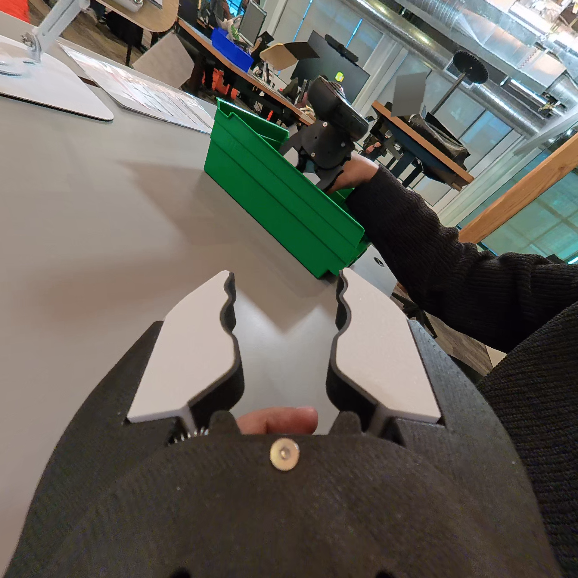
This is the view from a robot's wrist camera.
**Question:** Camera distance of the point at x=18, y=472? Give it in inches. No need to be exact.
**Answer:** Approx. 4 inches.

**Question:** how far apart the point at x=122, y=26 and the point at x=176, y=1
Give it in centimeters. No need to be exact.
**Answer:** Approx. 459 centimeters.

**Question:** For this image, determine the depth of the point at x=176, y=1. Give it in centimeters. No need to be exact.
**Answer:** Approx. 32 centimeters.

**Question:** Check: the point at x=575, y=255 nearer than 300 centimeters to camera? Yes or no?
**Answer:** No.

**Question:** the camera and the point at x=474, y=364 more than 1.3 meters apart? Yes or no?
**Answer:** Yes.

